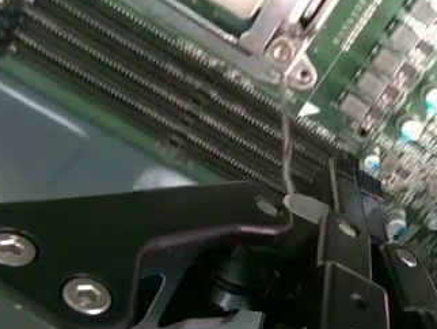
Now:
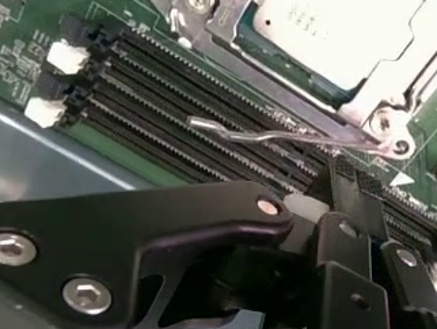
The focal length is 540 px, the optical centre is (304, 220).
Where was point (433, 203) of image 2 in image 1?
[340, 132]
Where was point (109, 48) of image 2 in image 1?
out of view
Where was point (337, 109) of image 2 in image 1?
[237, 38]
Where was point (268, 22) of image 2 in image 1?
out of view
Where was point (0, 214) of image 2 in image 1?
on the gripper
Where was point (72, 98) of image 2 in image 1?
out of view
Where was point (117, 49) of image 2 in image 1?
out of view
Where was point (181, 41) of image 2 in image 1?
out of view
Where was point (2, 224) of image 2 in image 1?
on the gripper
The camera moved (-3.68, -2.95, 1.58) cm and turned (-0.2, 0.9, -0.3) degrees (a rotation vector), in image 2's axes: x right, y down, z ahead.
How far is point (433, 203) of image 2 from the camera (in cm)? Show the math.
Match in image 1: (340, 132)
Lens distortion: small
Corrected for the turn = (340, 132) rotated by (0.2, -0.9, 0.3) degrees = (332, 130)
Parallax in x = 332 - 433 = -101 px
Pixels from centre = 332 - 304 = 28 px
Depth = (focal length × move right - pixels from centre × move ahead) / parallax = (540 × (-3.68) - 28 × 1.58) / (-101) = (-1987.2 - 44.24) / (-101) = -2031.44 / (-101) = 20.1 cm
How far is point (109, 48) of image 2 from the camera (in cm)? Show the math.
Match in image 1: out of view, so can't triangulate
Estimated depth ≈ 16.4 cm
